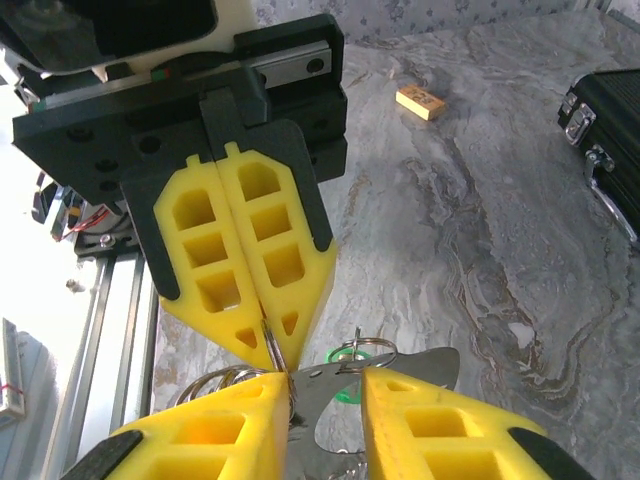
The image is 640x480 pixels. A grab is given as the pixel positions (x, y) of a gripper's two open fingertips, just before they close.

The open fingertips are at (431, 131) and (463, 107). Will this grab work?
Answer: No

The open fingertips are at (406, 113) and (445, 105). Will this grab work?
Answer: Yes

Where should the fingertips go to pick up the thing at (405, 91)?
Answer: [[402, 116], [435, 94]]

